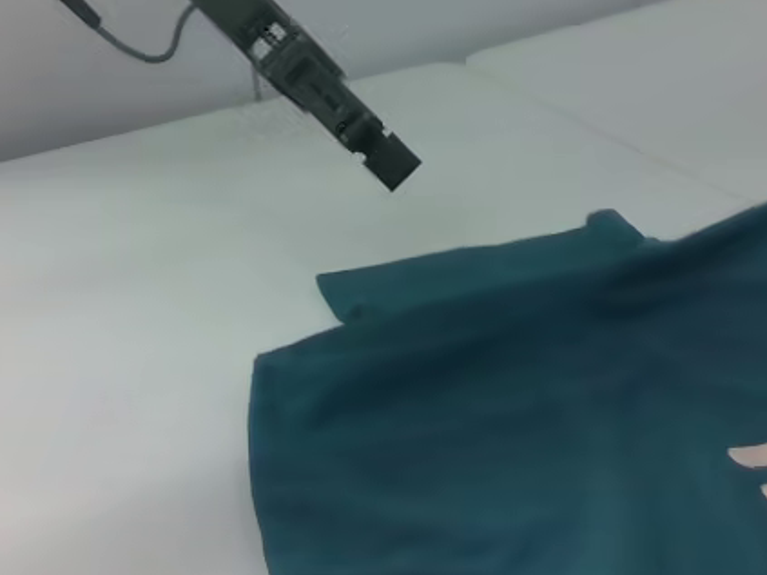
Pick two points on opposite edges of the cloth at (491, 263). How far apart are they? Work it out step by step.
Real size ~ 18.8 cm
Opposite edges: (327, 302), (639, 230)
Size in pixels = sqrt((639 - 327)**2 + (302 - 230)**2) = 320 px
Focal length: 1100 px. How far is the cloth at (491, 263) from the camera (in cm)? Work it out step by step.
Distance from the camera = focal length * real size / size in pixels = 1100 * 18.8 / 320 = 64.6 cm
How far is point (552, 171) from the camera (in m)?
0.75
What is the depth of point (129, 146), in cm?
87.1
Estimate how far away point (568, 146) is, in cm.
78.7
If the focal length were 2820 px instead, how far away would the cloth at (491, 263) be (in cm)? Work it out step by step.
Distance from the camera = focal length * real size / size in pixels = 2820 * 18.8 / 320 = 165.7 cm
